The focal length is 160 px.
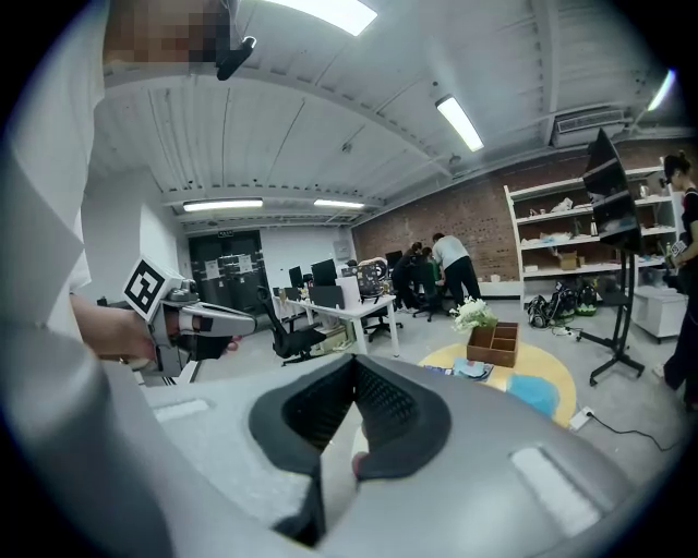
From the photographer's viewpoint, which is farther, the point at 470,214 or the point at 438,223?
the point at 438,223

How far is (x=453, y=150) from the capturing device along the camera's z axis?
2.268m

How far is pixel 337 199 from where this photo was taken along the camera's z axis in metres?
3.236

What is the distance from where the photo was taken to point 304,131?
158.4 centimetres

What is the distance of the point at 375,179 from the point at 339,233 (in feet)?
8.415

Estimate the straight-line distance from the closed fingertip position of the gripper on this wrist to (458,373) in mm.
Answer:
643

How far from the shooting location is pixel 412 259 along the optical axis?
8.899ft

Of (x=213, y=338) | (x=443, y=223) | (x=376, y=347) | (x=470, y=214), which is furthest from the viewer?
(x=443, y=223)

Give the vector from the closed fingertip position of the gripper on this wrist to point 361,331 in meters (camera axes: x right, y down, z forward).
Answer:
(0.085, 0.499, 1.410)

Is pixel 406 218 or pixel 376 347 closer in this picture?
pixel 376 347

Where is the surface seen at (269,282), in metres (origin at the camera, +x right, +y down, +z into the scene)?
(-2.288, 0.239, 4.220)

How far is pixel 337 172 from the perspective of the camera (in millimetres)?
2700

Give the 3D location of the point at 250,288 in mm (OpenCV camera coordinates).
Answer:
(-2742, 378, 3951)

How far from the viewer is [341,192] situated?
11.651ft

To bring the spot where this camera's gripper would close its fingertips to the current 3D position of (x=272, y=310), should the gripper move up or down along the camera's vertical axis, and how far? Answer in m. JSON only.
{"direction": "down", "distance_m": 0.314}

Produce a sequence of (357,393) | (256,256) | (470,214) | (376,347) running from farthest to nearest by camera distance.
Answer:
(256,256), (470,214), (376,347), (357,393)

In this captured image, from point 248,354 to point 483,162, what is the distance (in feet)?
18.716

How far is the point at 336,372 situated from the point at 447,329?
2.647 metres

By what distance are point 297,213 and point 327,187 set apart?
0.997 metres

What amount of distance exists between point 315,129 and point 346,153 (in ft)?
2.038

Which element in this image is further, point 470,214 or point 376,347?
point 470,214

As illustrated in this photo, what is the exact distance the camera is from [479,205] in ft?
8.979

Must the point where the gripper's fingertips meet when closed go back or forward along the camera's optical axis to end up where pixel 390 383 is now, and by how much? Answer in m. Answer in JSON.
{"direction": "back", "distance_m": 0.037}

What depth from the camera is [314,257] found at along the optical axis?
501.0 cm

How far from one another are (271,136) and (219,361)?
348.9 cm

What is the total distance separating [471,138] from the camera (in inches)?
57.55

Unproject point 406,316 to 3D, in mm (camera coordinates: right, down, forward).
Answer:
(1045, 841, 3108)
